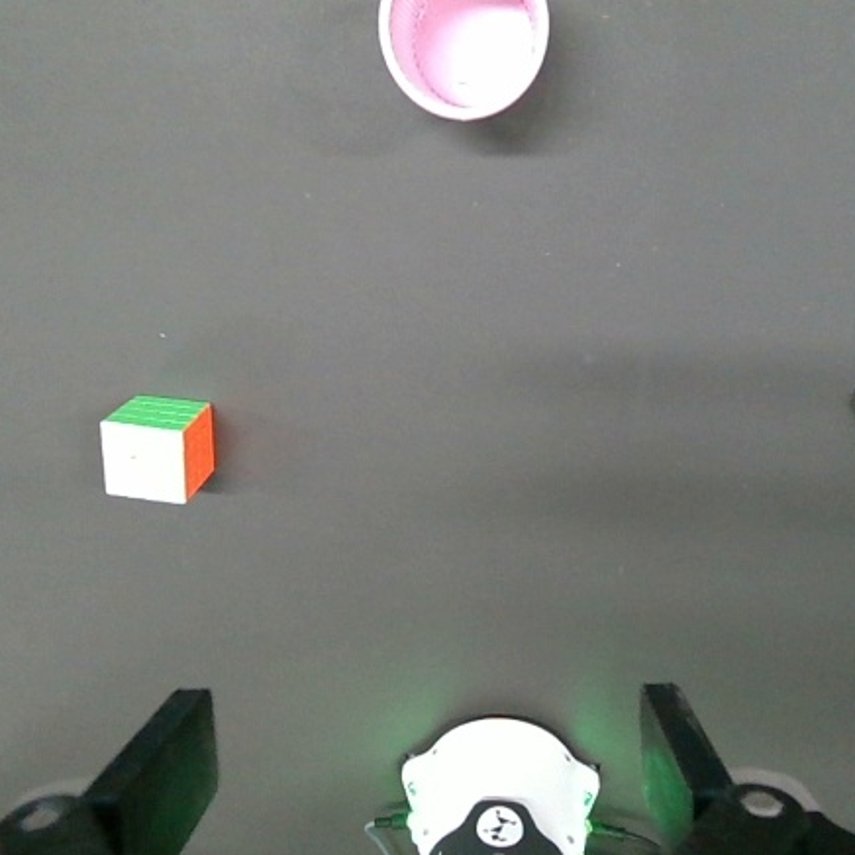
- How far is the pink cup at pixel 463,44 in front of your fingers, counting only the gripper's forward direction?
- The pink cup at pixel 463,44: 34.1 cm.
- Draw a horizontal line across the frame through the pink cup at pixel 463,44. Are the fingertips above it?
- No.
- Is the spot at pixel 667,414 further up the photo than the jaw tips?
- Yes.
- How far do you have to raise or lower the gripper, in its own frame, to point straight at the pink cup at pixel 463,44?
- You'd move 29.2 cm up.
